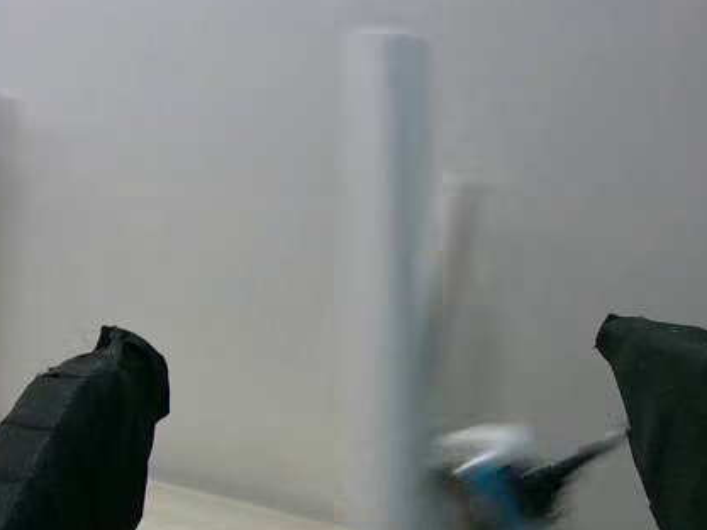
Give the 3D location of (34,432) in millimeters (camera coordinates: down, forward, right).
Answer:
(17, 69, -32)

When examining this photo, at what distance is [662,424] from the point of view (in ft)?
0.290

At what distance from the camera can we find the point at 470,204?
76.8 cm

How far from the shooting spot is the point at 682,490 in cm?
8.3

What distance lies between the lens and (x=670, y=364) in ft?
0.288

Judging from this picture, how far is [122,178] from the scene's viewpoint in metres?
0.795

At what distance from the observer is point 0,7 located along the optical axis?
792 mm

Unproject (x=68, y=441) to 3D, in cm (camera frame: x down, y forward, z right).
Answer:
(1.8, 7.0, -2.9)

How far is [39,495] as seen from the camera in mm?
64

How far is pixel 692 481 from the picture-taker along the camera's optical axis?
0.081 meters

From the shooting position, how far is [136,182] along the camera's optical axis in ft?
2.604
